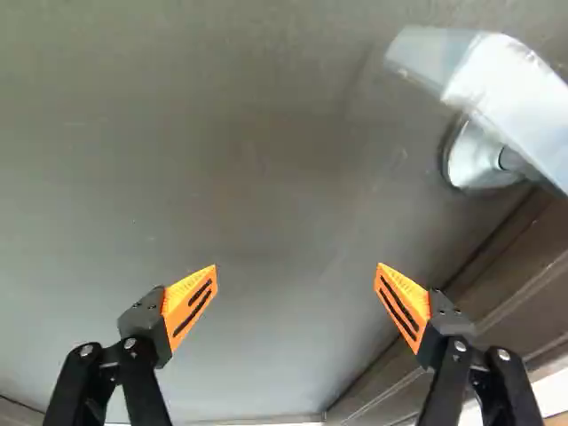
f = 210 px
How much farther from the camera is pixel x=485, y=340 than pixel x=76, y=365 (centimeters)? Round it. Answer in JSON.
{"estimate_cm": 12}
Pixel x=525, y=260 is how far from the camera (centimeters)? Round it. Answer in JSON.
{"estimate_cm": 18}
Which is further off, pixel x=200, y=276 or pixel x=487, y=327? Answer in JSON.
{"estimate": "pixel x=487, y=327"}
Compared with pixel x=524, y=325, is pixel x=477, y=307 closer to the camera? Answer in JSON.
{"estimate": false}
